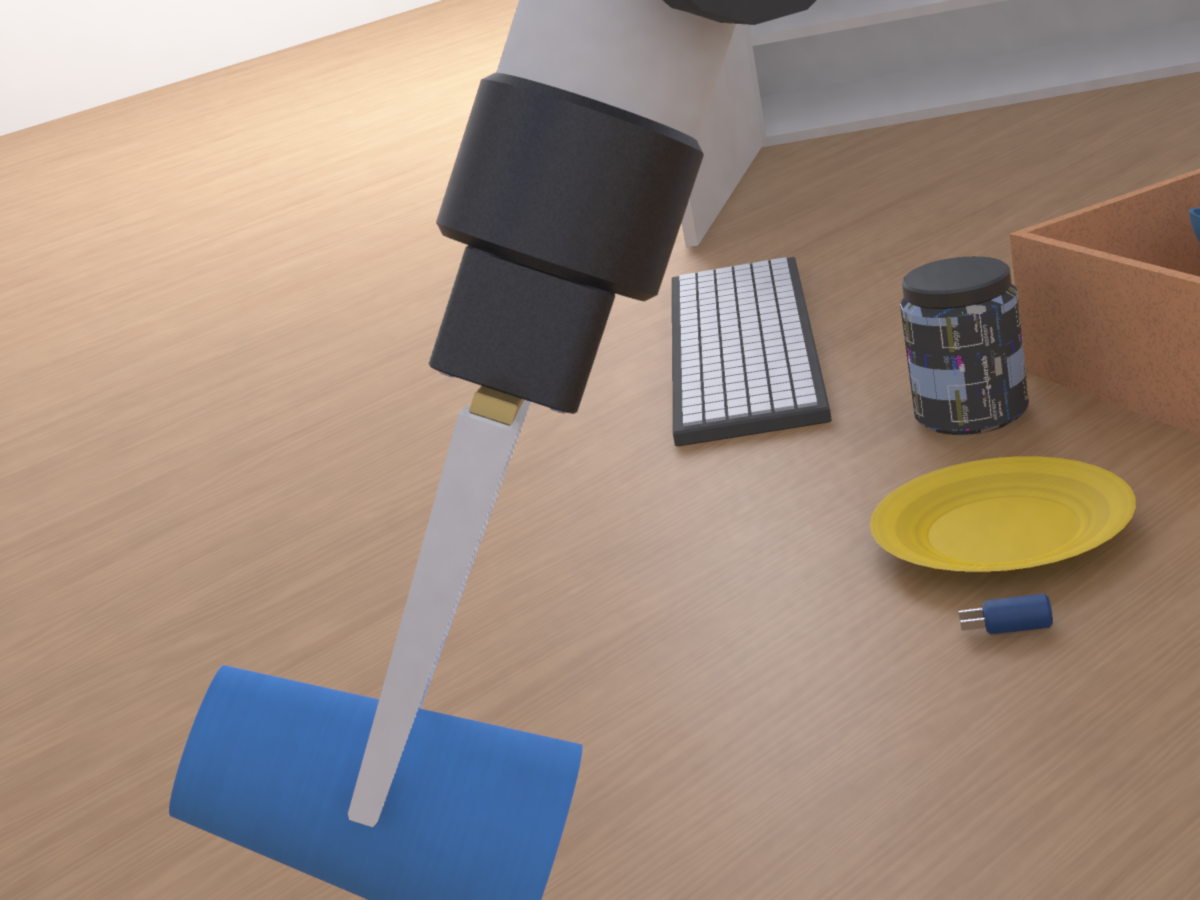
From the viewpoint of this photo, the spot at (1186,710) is 3.3 feet away.
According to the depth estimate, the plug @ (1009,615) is 3.7 feet from the camera.
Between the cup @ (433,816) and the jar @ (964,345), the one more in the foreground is the cup.
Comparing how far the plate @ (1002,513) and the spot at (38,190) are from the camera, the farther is the spot at (38,190).
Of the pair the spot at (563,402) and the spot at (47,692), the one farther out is the spot at (47,692).
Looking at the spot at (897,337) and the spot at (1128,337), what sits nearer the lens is the spot at (1128,337).
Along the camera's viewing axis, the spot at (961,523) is 4.2 feet out.
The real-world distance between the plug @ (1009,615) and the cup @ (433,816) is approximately 2.2 feet.
